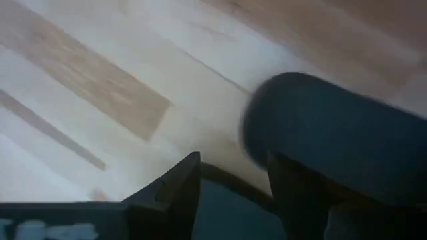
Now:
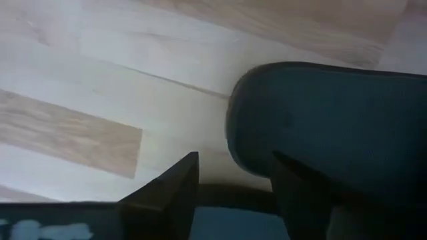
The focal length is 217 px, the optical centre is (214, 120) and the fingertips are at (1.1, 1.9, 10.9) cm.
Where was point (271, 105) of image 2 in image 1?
[286, 108]
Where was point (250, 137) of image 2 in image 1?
[261, 131]
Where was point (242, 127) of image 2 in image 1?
[256, 121]
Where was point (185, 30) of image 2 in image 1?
[232, 31]
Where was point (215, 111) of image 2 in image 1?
[235, 103]
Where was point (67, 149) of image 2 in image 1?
[103, 101]
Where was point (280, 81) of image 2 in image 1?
[298, 89]
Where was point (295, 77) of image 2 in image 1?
[311, 89]
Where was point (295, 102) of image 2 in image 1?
[307, 112]
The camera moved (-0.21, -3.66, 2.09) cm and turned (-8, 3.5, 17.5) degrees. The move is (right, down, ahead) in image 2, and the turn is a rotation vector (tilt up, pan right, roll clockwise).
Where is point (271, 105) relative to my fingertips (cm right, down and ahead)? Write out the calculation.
In image 1: (286, 108)
Lens distortion: small
Without the rotation = (286, 108) rotated by (8, -3.5, -17.5) degrees = (262, 59)
Disparity in y = 59 - 105 = -46 px
Pixels from centre = 59 - 120 = -61 px
Depth = (focal length * move down - pixels from centre * move ahead) / disparity = (217 * (-3.66) - (-61) * 2.09) / (-46) = (-794.22 - (-127.49)) / (-46) = -666.73 / (-46) = 14.5 cm
Right of the camera = (x - centre x) * depth / focal length = (271 - 214) * 14.5 / 217 = 3.8 cm
Down from the camera = (y - centre y) * depth / focal length = (105 - 120) * 14.5 / 217 = -1.0 cm
Offset = (right, down, depth) - fingertips = (3.8, -1.0, 14.5) - (1.1, 1.9, 10.9) = (2.7, -2.9, 3.6) cm
Between the fingers? no
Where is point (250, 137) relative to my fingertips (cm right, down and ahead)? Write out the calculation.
In image 1: (261, 131)
Lens distortion: small
Without the rotation = (261, 131) rotated by (8, -3.5, -17.5) degrees = (244, 89)
Disparity in y = 89 - 137 = -48 px
Pixels from centre = 89 - 120 = -31 px
Depth = (focal length * move down - pixels from centre * move ahead) / disparity = (217 * (-3.66) - (-31) * 2.09) / (-48) = (-794.22 - (-64.79)) / (-48) = -729.43 / (-48) = 15.2 cm
Right of the camera = (x - centre x) * depth / focal length = (250 - 214) * 15.2 / 217 = 2.5 cm
Down from the camera = (y - centre y) * depth / focal length = (137 - 120) * 15.2 / 217 = 1.2 cm
Offset = (right, down, depth) - fingertips = (2.5, 1.2, 15.2) - (1.1, 1.9, 10.9) = (1.4, -0.7, 4.3) cm
Between the fingers? no
